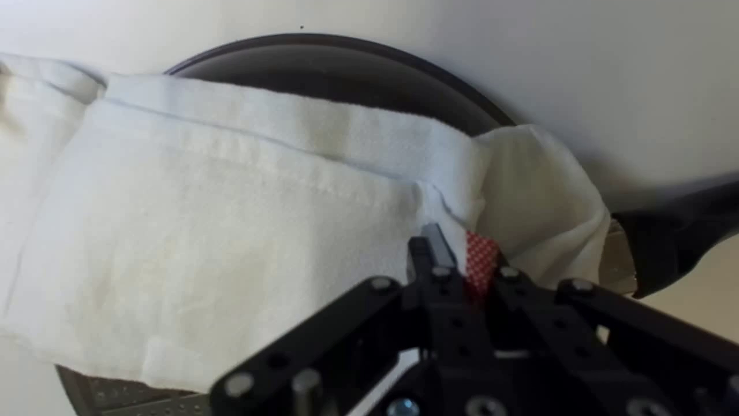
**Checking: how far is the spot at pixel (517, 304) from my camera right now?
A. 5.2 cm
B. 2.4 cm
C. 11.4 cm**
C. 11.4 cm

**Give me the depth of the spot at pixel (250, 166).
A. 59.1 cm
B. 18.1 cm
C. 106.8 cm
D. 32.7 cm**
B. 18.1 cm

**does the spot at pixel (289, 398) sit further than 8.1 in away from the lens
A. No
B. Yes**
A. No

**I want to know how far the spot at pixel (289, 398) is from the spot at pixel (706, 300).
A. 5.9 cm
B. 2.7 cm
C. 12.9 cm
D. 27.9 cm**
D. 27.9 cm

